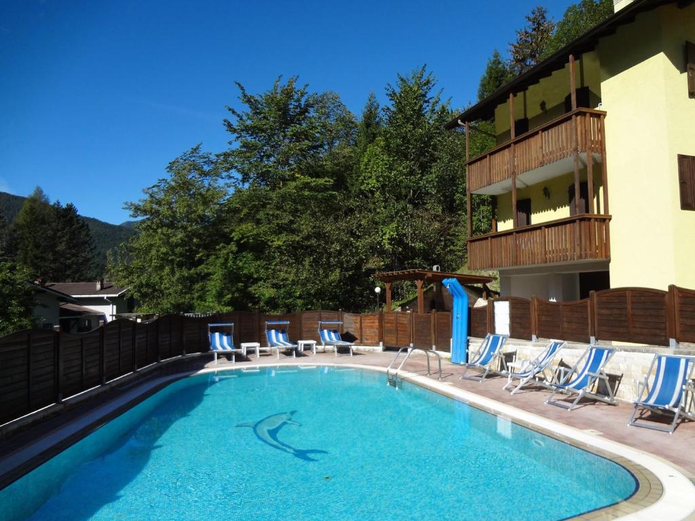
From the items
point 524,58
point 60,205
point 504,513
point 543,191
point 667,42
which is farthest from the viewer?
point 60,205

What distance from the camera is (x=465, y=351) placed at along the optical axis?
14336 mm

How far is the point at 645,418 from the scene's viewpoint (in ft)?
25.5

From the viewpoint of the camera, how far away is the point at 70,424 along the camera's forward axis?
8016 mm

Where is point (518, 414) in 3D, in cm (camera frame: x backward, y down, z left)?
(-829, 281, -311)

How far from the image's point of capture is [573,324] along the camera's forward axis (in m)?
10.7

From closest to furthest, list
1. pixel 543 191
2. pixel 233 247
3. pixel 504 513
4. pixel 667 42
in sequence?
pixel 504 513 → pixel 667 42 → pixel 543 191 → pixel 233 247

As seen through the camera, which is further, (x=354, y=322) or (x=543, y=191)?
(x=354, y=322)

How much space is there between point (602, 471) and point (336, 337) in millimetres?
13762

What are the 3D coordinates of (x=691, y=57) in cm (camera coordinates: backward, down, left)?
(-1114, -498, -844)

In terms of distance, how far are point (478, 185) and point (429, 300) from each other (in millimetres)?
10098

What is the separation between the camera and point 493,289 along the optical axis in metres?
26.7

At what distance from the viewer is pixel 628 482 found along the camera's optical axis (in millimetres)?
5230

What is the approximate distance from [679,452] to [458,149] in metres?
29.1

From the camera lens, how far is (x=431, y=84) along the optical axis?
34.1 m

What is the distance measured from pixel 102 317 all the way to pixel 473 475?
3899 cm

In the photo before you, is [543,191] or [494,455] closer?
[494,455]

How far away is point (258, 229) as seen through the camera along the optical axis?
2714 cm

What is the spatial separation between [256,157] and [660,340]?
2604 centimetres

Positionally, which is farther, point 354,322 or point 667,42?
point 354,322

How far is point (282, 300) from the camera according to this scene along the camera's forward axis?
25.2 metres

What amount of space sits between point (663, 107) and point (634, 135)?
89cm

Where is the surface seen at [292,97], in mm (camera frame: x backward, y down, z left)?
(-30969, -11113, 3720)
